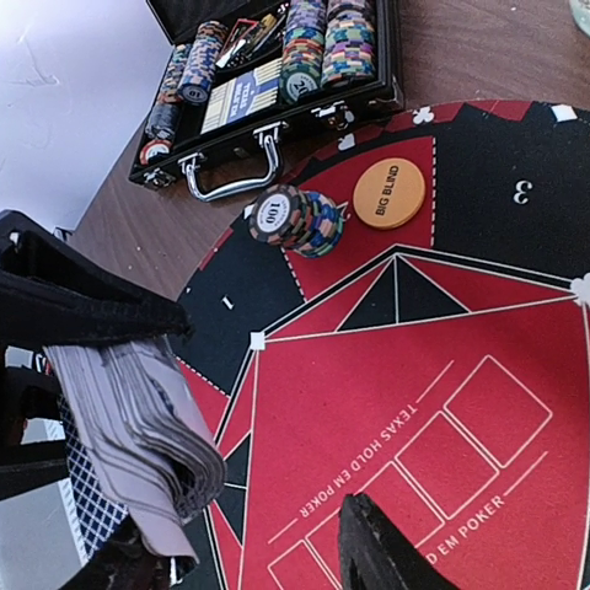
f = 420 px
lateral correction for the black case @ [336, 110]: right
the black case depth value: 26.2 centimetres
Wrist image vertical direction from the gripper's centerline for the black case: up
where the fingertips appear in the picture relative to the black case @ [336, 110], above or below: below
